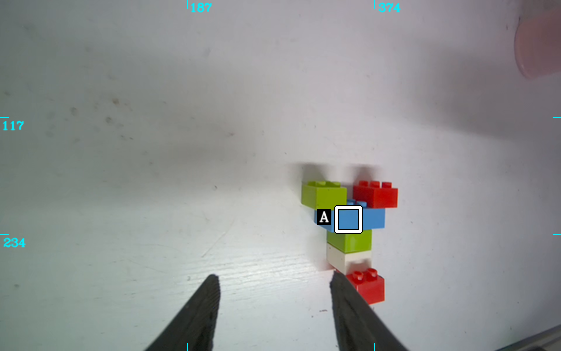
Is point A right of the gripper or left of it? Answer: right
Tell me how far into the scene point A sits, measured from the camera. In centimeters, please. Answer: 18
